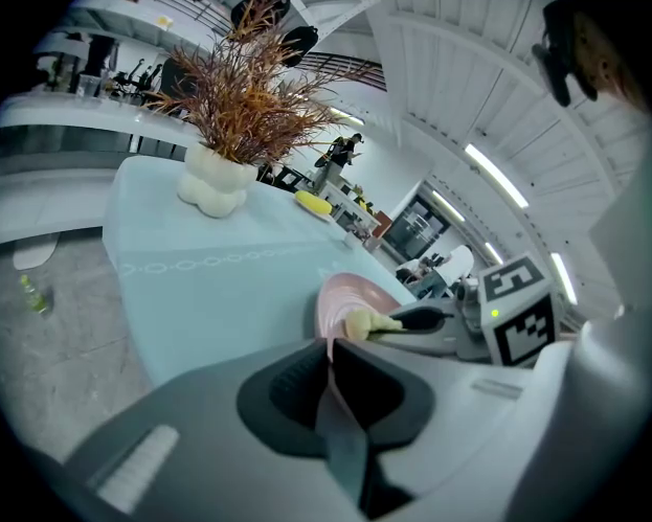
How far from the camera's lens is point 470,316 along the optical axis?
0.381 ft

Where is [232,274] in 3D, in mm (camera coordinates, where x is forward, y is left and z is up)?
(152, 98, -14)

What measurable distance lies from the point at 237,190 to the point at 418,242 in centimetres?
513.8

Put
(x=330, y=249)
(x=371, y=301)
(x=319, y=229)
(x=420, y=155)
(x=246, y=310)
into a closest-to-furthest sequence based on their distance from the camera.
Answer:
(x=246, y=310), (x=371, y=301), (x=330, y=249), (x=319, y=229), (x=420, y=155)

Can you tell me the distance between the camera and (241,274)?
6.28 inches

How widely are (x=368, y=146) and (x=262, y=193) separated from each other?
4.544 metres

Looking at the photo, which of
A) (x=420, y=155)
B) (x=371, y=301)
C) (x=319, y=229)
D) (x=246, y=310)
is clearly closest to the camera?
(x=246, y=310)

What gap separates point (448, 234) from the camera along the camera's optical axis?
13.307ft

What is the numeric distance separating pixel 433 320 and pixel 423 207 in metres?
5.162

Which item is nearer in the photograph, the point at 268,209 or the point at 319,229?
the point at 268,209

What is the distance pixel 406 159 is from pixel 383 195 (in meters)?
1.154

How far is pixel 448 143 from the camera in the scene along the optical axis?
210.9 centimetres

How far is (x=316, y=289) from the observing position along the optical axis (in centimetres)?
22.9

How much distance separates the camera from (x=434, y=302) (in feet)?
0.585

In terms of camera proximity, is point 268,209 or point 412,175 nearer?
point 268,209

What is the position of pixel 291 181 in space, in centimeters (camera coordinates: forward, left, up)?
(175.7, 41.7, 96.0)

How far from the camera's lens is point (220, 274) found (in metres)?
0.141

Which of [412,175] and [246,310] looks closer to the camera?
[246,310]

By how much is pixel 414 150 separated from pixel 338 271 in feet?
15.435

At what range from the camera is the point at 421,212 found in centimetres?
420.8

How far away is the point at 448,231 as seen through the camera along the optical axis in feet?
13.269

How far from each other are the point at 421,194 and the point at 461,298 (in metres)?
5.205

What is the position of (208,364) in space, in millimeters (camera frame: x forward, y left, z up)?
(81, 79, -70)
